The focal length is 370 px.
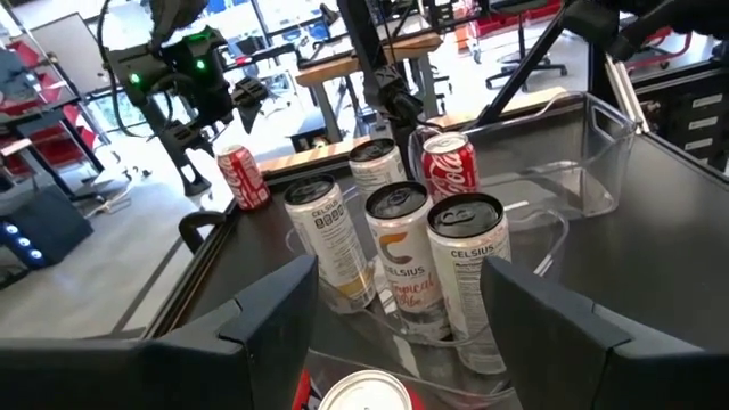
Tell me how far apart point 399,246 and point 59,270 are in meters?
3.728

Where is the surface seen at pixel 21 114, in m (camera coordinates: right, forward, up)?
(-3.375, 3.550, 0.918)

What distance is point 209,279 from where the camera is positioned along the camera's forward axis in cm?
59.0

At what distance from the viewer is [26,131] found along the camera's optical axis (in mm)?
3542

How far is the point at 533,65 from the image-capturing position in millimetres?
662

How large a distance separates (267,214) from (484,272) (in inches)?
25.90

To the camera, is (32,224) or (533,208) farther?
(32,224)

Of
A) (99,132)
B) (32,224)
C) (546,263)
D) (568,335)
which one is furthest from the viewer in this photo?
(99,132)

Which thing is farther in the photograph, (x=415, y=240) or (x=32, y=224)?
(x=32, y=224)

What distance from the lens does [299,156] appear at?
914 millimetres

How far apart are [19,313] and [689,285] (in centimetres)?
359.7

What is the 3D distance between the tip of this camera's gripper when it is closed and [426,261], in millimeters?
205

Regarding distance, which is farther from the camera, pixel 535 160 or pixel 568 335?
pixel 535 160

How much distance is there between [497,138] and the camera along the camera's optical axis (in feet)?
2.290

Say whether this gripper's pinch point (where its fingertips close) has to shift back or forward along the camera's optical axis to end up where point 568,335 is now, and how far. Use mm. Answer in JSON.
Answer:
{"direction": "back", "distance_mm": 43}

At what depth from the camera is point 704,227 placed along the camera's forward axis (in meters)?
0.400

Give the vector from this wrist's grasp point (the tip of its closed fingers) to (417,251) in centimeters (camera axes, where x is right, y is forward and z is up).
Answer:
(3.0, 19.2, -1.5)

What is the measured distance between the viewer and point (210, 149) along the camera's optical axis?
601mm

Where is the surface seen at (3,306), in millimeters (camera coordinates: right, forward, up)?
(-2704, 2716, -728)

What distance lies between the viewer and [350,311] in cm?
42.2

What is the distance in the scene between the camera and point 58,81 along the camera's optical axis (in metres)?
3.599

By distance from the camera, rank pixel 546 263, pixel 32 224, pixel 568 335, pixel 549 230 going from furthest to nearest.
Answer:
1. pixel 32 224
2. pixel 549 230
3. pixel 546 263
4. pixel 568 335

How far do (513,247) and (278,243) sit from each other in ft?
1.217

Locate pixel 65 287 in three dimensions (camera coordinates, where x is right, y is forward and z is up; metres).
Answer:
(-2.248, 2.707, -0.584)

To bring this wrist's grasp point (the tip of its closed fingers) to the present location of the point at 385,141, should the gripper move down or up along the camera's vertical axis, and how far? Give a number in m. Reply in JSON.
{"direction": "up", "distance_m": 0.096}

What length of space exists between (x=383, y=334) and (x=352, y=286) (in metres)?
0.060

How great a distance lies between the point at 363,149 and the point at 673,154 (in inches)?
17.79
